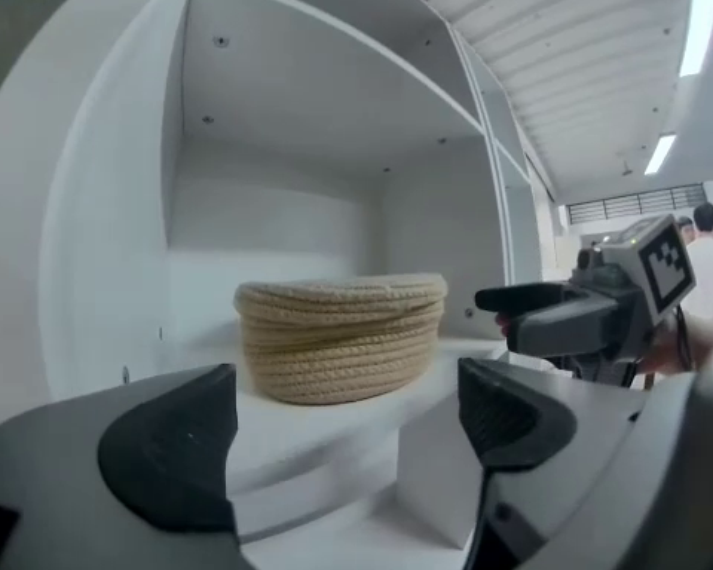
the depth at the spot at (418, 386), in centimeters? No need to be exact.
19cm
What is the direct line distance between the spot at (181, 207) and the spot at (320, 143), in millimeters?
222mm
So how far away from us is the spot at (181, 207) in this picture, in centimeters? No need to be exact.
25cm
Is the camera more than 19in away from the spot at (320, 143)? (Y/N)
N
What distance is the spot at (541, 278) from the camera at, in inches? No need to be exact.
18in
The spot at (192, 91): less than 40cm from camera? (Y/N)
Y
